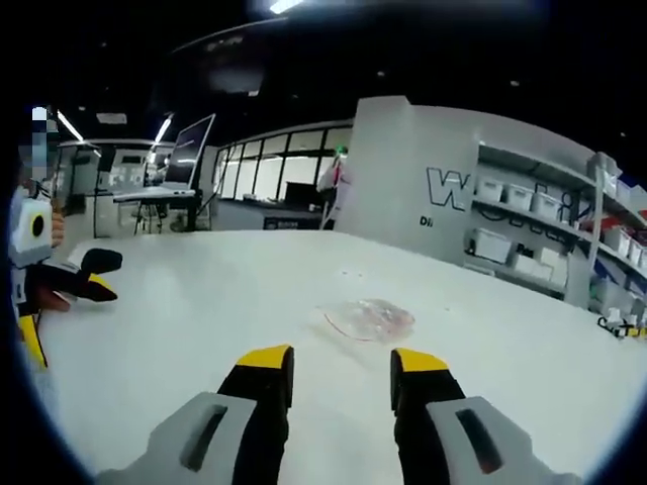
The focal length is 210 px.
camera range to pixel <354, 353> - 8.5 inches.
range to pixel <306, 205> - 117.5 inches.
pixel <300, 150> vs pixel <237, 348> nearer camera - Pixel <237, 348>.
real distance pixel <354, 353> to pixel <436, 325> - 6.5 inches.
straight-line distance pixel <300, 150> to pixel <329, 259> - 161.9 inches.
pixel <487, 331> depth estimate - 11.3 inches.
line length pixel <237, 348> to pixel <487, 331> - 15.1 inches.
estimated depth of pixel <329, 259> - 23.7 inches.
